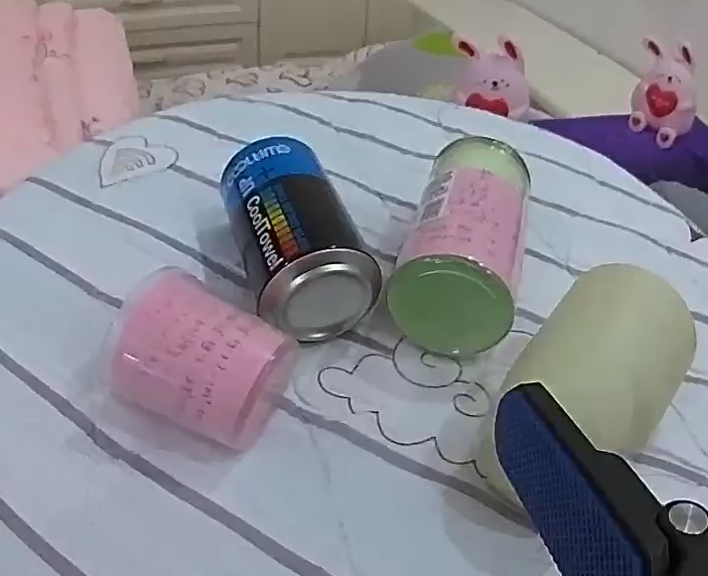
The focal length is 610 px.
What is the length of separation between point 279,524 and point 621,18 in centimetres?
157.7

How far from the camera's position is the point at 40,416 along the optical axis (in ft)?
0.830

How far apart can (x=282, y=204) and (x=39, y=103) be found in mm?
789

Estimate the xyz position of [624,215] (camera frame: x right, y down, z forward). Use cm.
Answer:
(21.0, -4.9, 43.7)

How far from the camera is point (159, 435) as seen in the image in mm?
259

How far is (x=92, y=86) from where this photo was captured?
1044mm

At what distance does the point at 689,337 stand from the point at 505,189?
0.435 ft

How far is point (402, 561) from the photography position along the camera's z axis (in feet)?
0.752

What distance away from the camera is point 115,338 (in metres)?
0.237

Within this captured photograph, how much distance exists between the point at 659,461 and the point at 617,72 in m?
1.392

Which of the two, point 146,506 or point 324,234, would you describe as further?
point 324,234

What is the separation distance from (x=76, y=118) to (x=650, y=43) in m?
0.969

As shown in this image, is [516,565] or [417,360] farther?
[417,360]

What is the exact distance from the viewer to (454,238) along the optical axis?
291 mm

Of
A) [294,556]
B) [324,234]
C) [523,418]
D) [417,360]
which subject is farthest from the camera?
[417,360]

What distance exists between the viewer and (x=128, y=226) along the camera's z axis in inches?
14.40

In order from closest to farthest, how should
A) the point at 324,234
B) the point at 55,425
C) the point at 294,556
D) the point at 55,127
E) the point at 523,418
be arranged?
the point at 523,418 < the point at 294,556 < the point at 55,425 < the point at 324,234 < the point at 55,127

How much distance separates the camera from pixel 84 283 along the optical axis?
1.063ft

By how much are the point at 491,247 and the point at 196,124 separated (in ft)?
0.948

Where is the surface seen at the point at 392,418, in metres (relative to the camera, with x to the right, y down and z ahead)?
(0.019, 0.062, 0.285)

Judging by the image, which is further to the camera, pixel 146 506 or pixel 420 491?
pixel 420 491

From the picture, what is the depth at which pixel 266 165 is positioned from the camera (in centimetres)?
33.1

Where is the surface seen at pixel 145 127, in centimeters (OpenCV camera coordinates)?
(-16.7, -12.9, 46.2)
